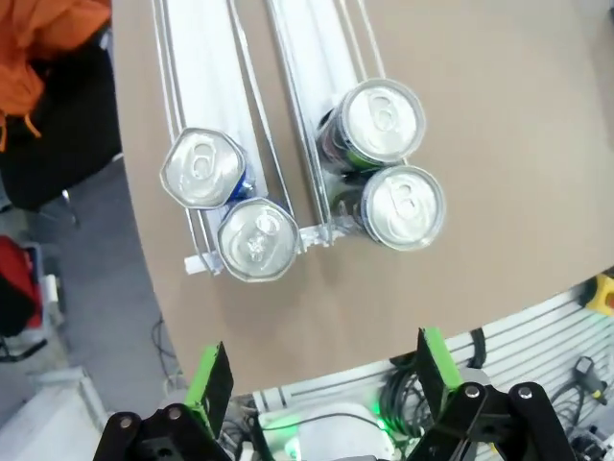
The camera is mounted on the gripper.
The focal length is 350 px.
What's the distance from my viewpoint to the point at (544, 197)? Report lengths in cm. 39.0cm
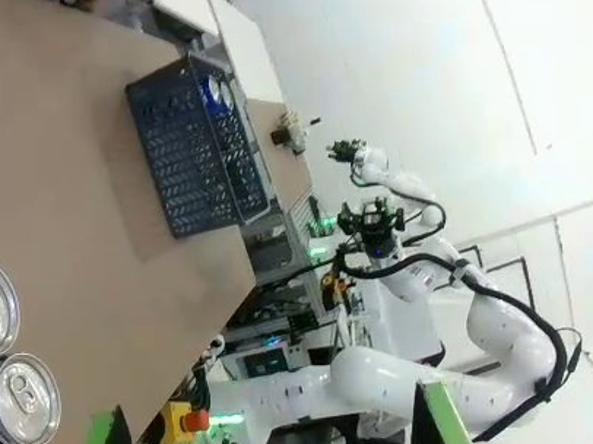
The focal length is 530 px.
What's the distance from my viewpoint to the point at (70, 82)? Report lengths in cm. 67.7cm
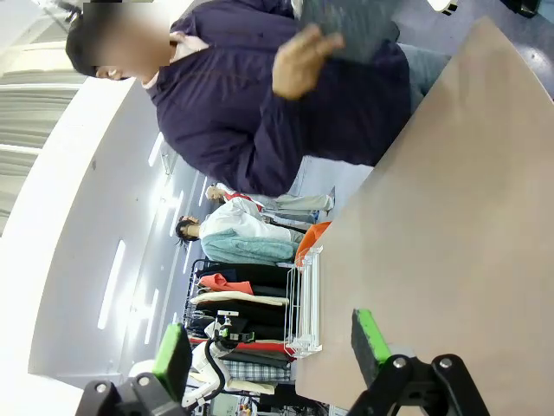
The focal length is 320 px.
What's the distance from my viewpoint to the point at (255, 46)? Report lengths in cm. 62.1cm
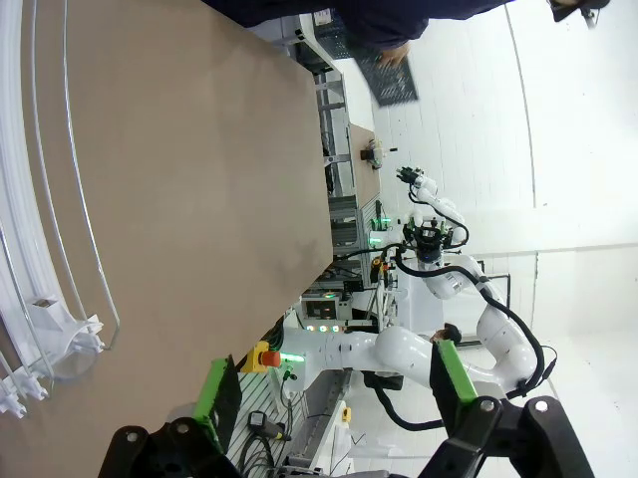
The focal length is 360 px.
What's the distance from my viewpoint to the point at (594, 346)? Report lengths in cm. 375.6cm
